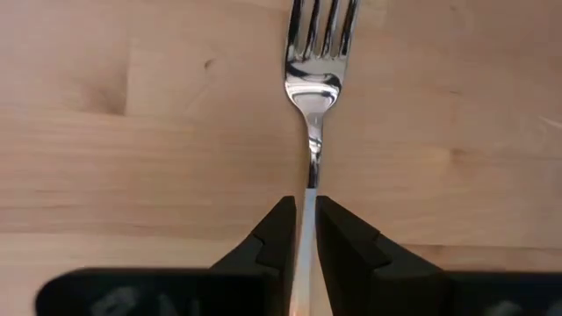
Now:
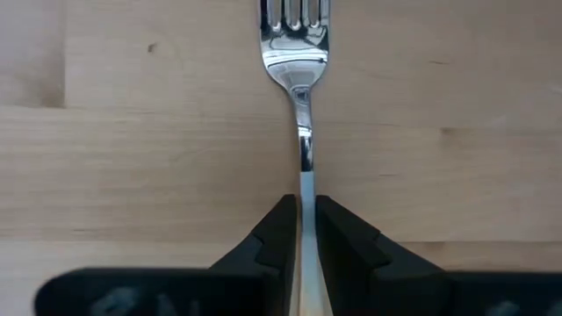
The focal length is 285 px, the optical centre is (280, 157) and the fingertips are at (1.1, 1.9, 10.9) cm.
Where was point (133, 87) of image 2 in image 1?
[186, 98]
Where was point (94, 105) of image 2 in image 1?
[150, 114]
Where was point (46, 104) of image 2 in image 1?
[109, 111]
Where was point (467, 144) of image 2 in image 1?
[469, 163]
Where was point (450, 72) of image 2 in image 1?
[458, 102]
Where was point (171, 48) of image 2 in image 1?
[224, 65]
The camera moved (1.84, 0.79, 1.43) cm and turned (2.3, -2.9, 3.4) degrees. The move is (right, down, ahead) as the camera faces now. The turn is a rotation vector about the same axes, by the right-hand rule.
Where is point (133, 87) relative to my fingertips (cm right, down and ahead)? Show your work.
Same point in image 1: (186, 98)
Lens distortion: small
Without the rotation = (186, 98) rotated by (-2.3, 2.9, -3.4) degrees = (199, 116)
Parallax in x = 199 − 133 = 66 px
Pixels from centre = 199 − 280 = -81 px
Depth = (focal length × move right − pixels from centre × move ahead) ÷ parallax = (285 × 1.84 − (-81) × 1.43) ÷ 66 = (524.4 − (-115.83)) ÷ 66 = 640.23 ÷ 66 = 9.7 cm
Right of the camera = (x − centre x) × depth ÷ focal length = (133 − 280) × 9.7 ÷ 285 = -5.0 cm
Down from the camera = (y − centre y) × depth ÷ focal length = (87 − 157) × 9.7 ÷ 285 = -2.4 cm
Offset = (right, down, depth) − fingertips = (-5.0, -2.4, 9.7) − (1.1, 1.9, 10.9) = (-6.1, -4.3, -1.2) cm
Would closing now pinch that exact spot? no
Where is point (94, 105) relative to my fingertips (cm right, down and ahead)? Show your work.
Same point in image 1: (150, 114)
Lens distortion: small
Without the rotation = (150, 114) rotated by (-2.3, 2.9, -3.4) degrees = (166, 134)
Parallax in x = 166 − 94 = 72 px
Pixels from centre = 166 − 280 = -114 px
Depth = (focal length × move right − pixels from centre × move ahead) ÷ parallax = (285 × 1.84 − (-114) × 1.43) ÷ 72 = (524.4 − (-163.02)) ÷ 72 = 687.42 ÷ 72 = 9.5 cm
Right of the camera = (x − centre x) × depth ÷ focal length = (94 − 280) × 9.5 ÷ 285 = -6.2 cm
Down from the camera = (y − centre y) × depth ÷ focal length = (105 − 157) × 9.5 ÷ 285 = -1.7 cm
Offset = (right, down, depth) − fingertips = (-6.2, -1.7, 9.5) − (1.1, 1.9, 10.9) = (-7.3, -3.6, -1.4) cm
Would closing now pinch that exact spot? no
